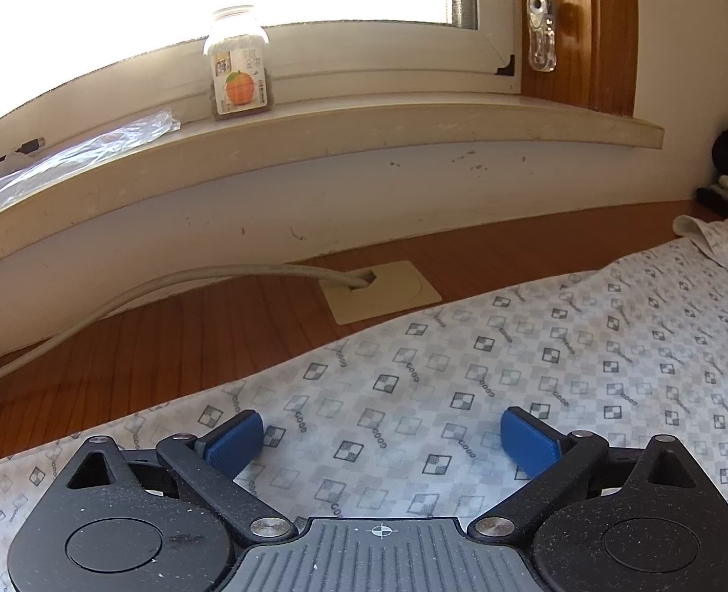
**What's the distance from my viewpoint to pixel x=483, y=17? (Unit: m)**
0.311 m

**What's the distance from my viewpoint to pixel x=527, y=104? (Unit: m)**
0.250 m

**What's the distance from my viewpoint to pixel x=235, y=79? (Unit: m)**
0.217 m

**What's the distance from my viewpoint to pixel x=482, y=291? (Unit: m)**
0.238 m

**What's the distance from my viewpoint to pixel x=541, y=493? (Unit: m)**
0.065 m

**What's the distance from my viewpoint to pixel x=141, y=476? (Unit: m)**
0.081 m

